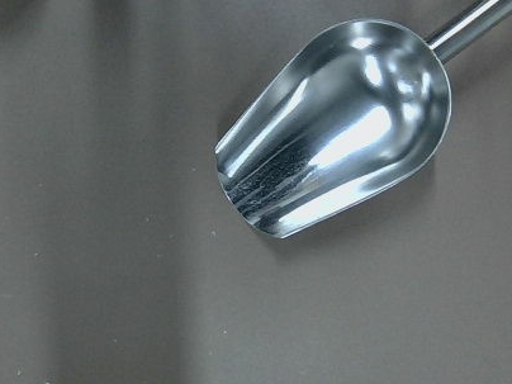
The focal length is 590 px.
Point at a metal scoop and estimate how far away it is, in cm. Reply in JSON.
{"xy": [352, 117], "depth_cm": 35.3}
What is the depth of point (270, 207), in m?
0.363
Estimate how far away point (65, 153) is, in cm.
37.6
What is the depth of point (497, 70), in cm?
37.3
